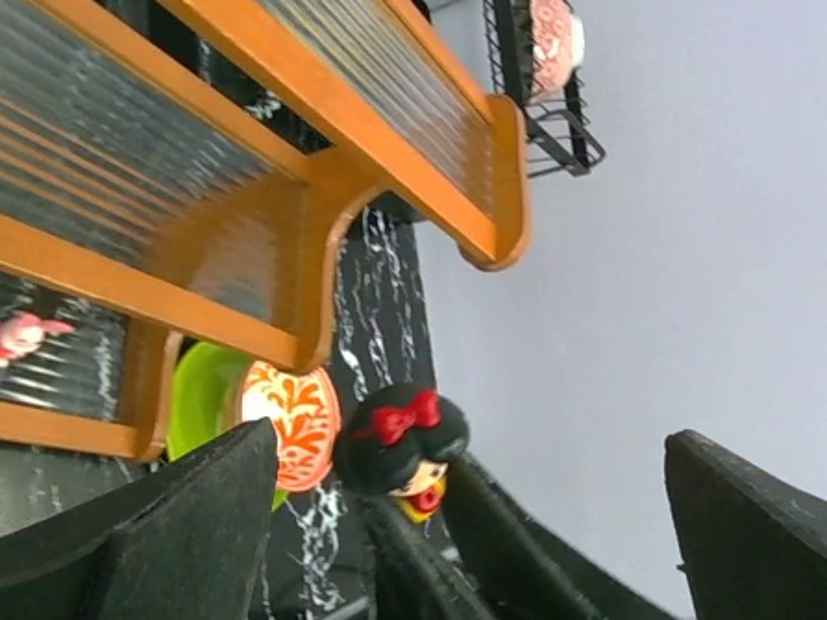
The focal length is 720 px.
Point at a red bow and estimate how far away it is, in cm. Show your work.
Location: (391, 421)
Edges: (371, 432), (438, 406)
Span in the image = √((438 − 371)² + (432 − 406)²) = 72 px
Real span ≈ 1.9 cm
Distance from the camera = focal length × real span / span in the image = 720 × 1.9 / 72 = 19.0 cm
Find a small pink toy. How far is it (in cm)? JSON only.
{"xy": [4, 341], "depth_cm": 38.7}
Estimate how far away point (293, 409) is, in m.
0.613
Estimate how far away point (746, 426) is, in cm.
83.3
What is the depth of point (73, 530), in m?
0.081
